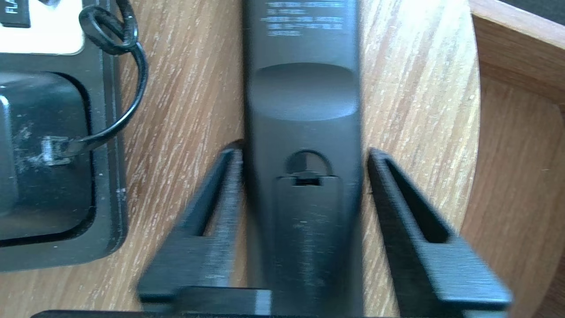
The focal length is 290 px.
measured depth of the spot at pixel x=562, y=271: 9.3 inches
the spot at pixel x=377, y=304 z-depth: 5.2 inches
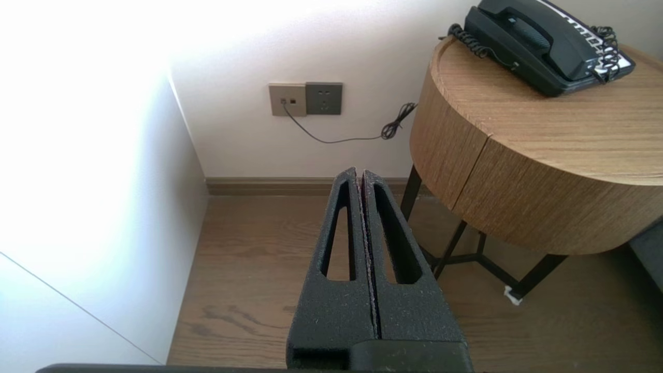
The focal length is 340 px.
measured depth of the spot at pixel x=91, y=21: 20.3 inches
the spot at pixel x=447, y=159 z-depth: 19.2 inches
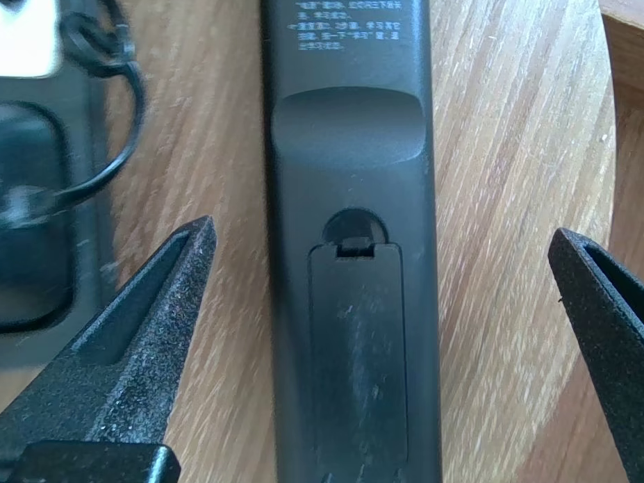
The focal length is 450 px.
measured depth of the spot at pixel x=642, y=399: 3.0 inches
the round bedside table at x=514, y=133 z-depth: 5.7 inches
